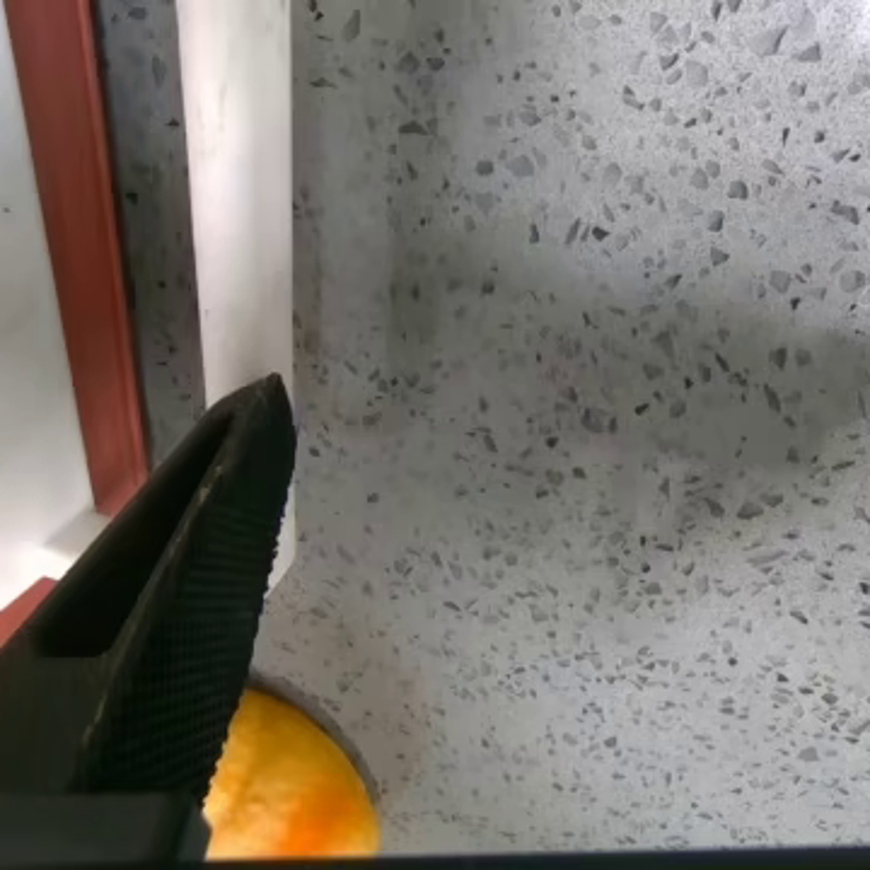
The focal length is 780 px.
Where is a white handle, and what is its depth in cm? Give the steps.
Pixel: (235, 196)
Endpoints: (192, 202), (291, 197)
Size in the image = sqrt((291 - 192)^2 + (202 - 197)^2) = 99 px
Actual size: about 1.7 cm
Depth = focal length * actual size / size in the image = 780 * 1.7 / 99 = 13.4 cm
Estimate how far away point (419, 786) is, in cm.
23.1
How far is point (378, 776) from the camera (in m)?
0.233
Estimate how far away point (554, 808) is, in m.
0.219
